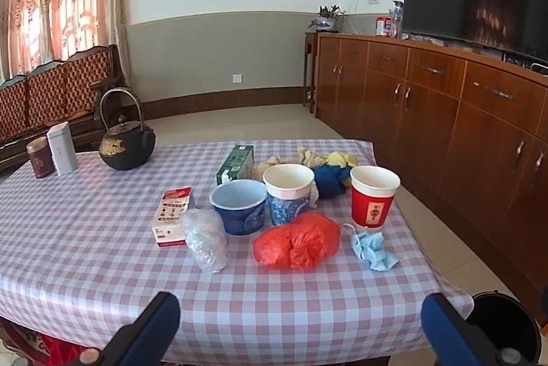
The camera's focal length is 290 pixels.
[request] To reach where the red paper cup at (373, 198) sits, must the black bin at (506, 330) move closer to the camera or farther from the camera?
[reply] closer
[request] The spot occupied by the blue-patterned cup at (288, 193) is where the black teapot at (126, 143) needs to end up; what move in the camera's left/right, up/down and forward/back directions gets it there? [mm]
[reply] 372 mm right, then 131 mm down, then 187 mm back
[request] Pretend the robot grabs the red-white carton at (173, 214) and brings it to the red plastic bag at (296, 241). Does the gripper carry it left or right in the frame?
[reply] right
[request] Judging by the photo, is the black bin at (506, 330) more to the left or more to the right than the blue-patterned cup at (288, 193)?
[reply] right
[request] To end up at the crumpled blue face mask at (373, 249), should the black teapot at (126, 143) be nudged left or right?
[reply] right
